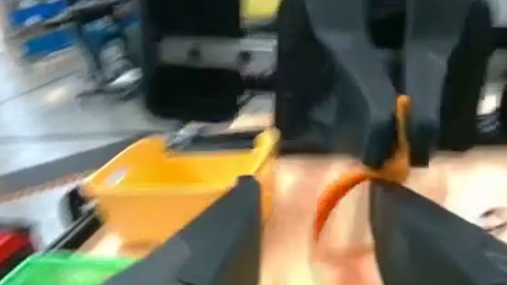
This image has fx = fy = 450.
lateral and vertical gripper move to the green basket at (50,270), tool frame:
left by 222 mm and down by 224 mm
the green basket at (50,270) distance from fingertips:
401 mm
